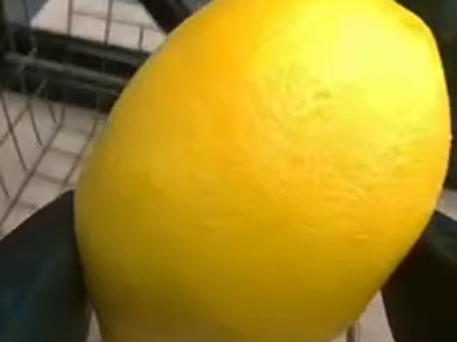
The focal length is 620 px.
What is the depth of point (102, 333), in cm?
9.9
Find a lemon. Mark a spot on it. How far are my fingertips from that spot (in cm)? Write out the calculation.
Where the fingertips would meet: at (249, 223), depth ≈ 10.9 cm
Lemon: at (266, 169), depth ≈ 7.7 cm
Forward = object depth − fingertip depth = 7.7 − 10.9 = -3.2 cm
Right of the fingertips ≈ -0.1 cm
Down from the fingertips ≈ -1.2 cm
Total distance = √(forward² + right² + down²) = √((-3.2)² + (-0.1)² + (-1.2)²) = 3.4 cm
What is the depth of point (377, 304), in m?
0.379
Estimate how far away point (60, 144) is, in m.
0.459
